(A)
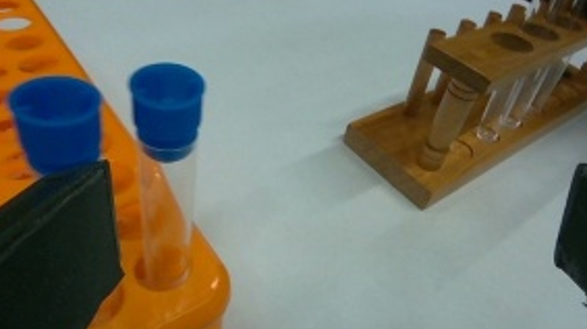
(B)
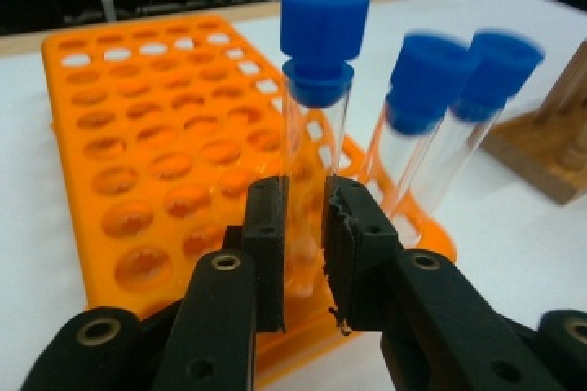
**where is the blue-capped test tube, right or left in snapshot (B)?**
right

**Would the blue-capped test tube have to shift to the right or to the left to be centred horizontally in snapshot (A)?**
right

